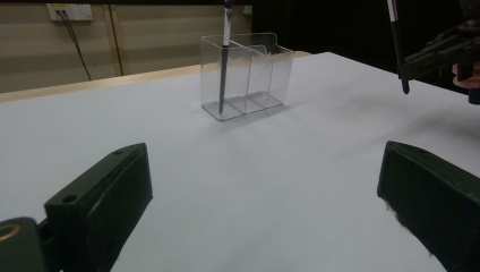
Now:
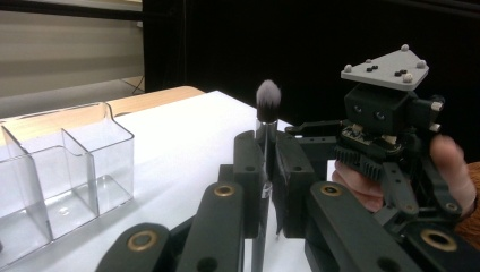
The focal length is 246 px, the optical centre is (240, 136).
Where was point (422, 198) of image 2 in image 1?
out of view
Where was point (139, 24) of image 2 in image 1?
[246, 10]
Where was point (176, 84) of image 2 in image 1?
hidden
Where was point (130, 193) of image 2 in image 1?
[282, 101]
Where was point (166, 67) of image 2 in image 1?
hidden
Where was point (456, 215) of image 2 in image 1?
out of view
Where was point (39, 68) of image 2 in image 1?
[171, 52]
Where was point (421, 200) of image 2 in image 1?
out of view
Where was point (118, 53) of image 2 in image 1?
hidden
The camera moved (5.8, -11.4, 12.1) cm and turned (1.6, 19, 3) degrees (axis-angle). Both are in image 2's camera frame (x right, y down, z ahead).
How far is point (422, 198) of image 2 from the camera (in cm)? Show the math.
Match in image 1: out of view, so can't triangulate
Depth by eye ≈ 16.5 cm
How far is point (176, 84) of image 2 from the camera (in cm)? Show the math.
Match in image 1: hidden, so can't triangulate
Depth by eye ≈ 150.7 cm
